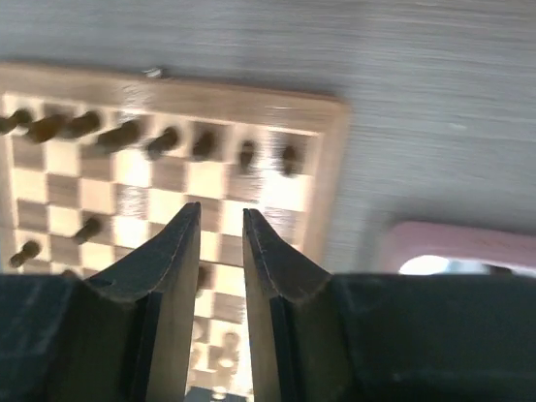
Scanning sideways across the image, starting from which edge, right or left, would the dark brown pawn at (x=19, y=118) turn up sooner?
Left.

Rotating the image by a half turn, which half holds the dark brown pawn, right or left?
Right.

